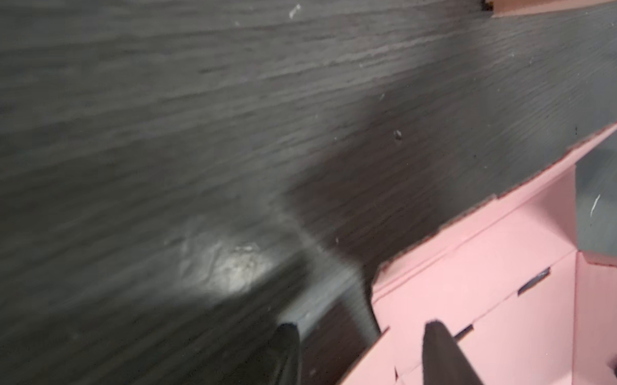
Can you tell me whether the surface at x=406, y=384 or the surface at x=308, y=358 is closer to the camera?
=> Looks like the surface at x=308, y=358.
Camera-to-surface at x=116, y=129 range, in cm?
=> About 7.0 cm from the camera.
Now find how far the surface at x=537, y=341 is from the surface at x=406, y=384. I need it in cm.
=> About 7.8 cm.
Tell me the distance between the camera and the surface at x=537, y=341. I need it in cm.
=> Maybe 17.0 cm.
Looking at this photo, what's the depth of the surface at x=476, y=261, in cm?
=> I'd estimate 13.6 cm.
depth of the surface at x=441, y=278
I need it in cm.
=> Its depth is about 13.4 cm.
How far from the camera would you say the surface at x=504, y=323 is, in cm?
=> Roughly 15.6 cm.
